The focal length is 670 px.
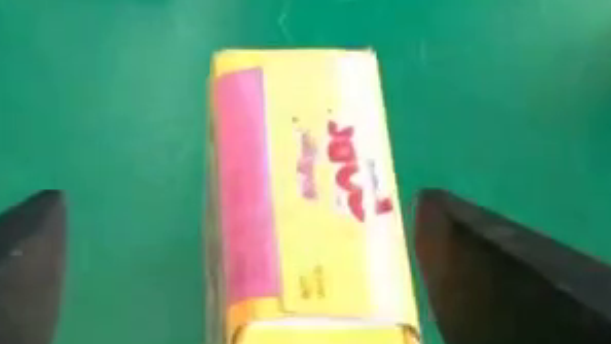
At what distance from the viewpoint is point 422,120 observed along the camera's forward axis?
1.010 feet

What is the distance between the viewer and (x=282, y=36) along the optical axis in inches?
12.52

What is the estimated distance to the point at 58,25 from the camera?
0.997 feet

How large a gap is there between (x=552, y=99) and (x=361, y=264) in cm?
21.2

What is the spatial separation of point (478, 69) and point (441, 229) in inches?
9.30

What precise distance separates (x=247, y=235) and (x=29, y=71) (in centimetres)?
19.8

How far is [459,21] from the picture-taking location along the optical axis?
335mm

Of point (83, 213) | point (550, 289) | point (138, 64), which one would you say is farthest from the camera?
point (138, 64)

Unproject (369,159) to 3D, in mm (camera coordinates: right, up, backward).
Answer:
(13, 3, -153)

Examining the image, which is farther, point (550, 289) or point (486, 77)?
point (486, 77)

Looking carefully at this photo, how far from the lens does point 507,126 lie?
12.31 inches

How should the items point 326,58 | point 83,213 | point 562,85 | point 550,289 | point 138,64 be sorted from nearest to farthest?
point 550,289 → point 326,58 → point 83,213 → point 138,64 → point 562,85

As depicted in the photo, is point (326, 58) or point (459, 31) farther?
point (459, 31)

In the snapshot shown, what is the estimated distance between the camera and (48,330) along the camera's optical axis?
93mm

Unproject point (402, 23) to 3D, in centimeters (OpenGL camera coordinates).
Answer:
(4.6, 7.2, -33.0)

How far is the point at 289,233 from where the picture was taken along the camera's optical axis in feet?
0.464

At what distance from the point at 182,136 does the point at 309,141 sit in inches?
5.83

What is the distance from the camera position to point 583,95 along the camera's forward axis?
0.325 m

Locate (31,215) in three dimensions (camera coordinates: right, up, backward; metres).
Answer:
(-0.038, -0.006, -0.089)

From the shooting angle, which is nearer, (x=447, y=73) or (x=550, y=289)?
(x=550, y=289)

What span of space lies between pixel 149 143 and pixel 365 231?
0.535ft

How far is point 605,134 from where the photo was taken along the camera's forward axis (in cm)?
31.7
